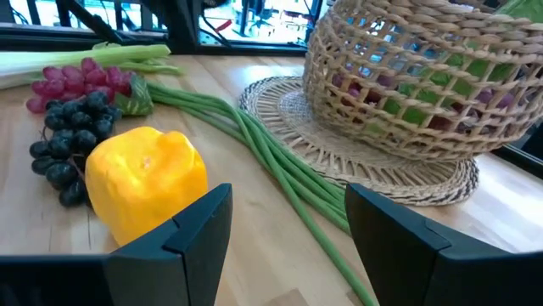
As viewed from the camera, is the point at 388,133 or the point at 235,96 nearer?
the point at 388,133

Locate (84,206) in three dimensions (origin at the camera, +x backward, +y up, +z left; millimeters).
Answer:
(-229, -44, 157)

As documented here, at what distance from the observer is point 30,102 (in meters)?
0.32

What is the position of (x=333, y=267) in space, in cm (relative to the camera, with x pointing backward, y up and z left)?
(-22.3, -9.1, -5.0)

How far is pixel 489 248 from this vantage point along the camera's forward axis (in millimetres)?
63

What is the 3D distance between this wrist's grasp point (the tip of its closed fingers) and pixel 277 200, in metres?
0.17

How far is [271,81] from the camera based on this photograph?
54.7 centimetres

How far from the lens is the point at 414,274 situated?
69 mm

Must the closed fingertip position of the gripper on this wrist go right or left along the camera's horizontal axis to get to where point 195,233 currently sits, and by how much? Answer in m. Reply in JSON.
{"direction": "left", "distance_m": 0.029}

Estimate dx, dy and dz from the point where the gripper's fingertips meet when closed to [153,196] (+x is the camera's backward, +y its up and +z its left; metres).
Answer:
(-0.056, -0.007, 0.082)

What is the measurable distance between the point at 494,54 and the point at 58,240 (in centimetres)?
38.5

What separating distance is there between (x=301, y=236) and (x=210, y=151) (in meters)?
0.15

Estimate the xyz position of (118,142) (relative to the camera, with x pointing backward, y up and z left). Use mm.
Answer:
(-186, 8, 104)

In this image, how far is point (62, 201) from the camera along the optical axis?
218 millimetres

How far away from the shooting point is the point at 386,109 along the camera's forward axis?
30.2 cm

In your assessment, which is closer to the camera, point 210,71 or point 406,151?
point 406,151

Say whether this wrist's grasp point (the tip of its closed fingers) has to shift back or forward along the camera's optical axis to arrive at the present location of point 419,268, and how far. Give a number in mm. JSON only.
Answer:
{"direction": "back", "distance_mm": 42}

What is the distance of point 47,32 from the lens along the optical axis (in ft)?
1.64

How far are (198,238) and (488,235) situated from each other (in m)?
0.34

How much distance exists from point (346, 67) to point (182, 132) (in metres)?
0.21

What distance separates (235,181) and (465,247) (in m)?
0.24

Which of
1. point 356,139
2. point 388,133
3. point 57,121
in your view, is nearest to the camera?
point 57,121

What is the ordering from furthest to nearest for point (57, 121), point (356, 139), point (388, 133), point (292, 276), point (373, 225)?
point (356, 139), point (388, 133), point (57, 121), point (292, 276), point (373, 225)

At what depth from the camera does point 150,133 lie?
0.20 metres

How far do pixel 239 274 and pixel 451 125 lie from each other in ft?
0.83

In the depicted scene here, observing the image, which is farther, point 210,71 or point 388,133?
point 210,71

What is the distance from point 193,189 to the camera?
0.18m
